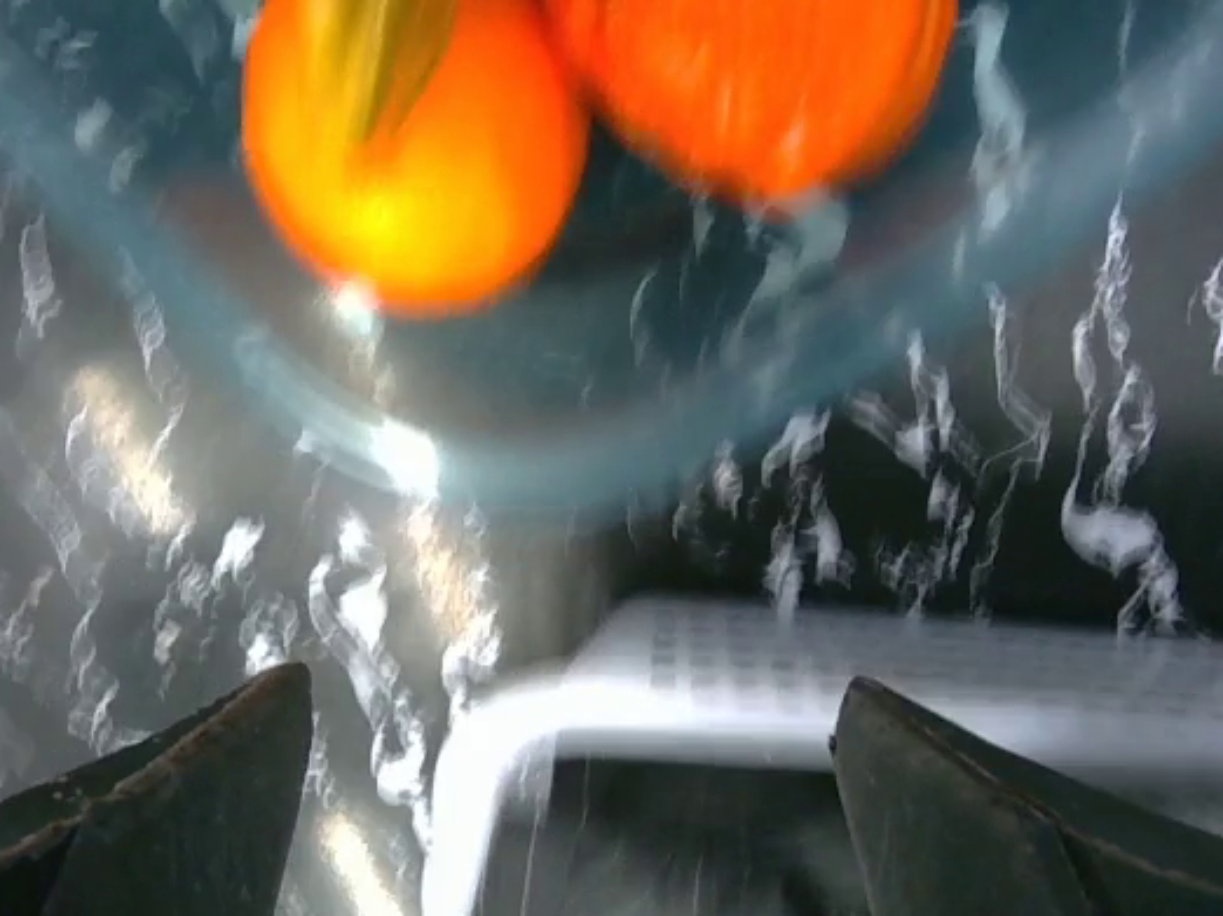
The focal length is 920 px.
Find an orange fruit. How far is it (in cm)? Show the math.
Location: (436, 212)
Edges: (247, 156), (584, 156)
Apparent span = 584 - 247 = 337 px
Actual span ~ 7.2 cm
Distance from the camera = focal length * actual span / apparent span = 920 * 7.2 / 337 = 19.7 cm
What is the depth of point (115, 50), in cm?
24.3
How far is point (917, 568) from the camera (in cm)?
29.5
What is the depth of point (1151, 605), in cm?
29.4
